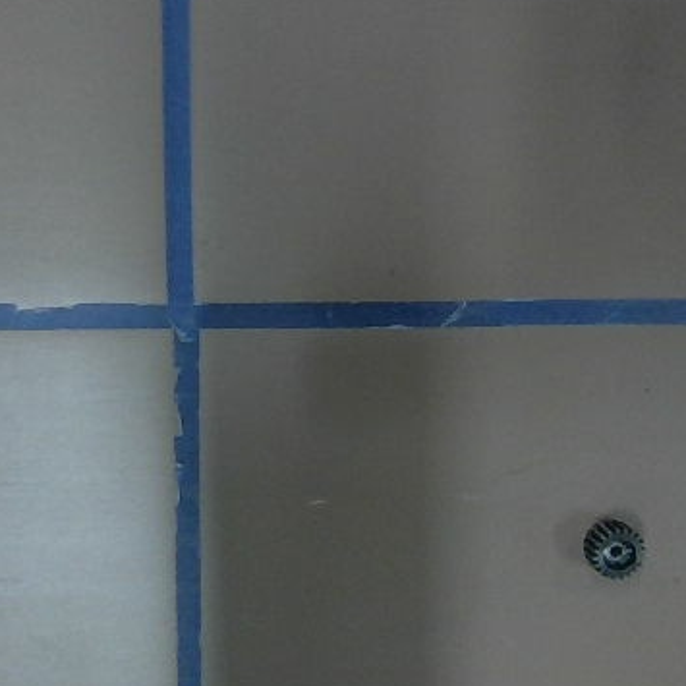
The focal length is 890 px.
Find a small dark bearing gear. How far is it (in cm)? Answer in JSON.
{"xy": [611, 543], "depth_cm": 34.2}
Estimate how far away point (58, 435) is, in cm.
33.2
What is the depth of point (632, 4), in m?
0.306
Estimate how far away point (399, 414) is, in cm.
33.4
